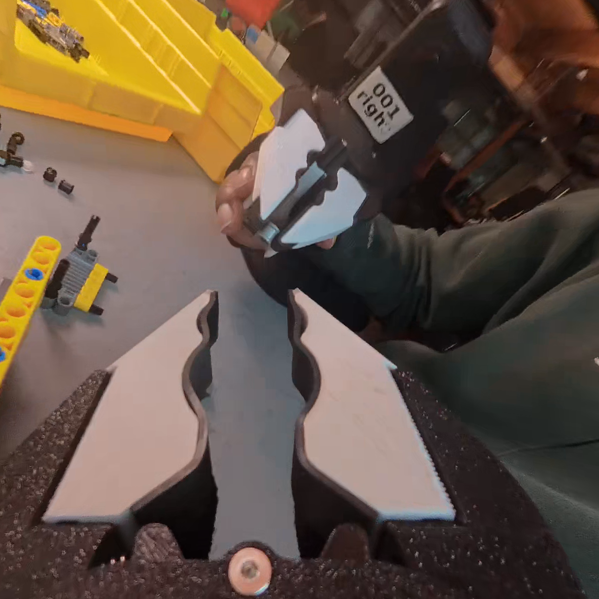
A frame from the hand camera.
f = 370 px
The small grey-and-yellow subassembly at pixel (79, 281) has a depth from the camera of 20 cm.
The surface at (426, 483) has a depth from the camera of 7 cm.
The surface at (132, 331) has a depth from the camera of 21 cm.
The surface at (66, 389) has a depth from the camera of 16 cm.
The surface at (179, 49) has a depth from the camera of 41 cm.
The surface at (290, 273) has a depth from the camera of 38 cm.
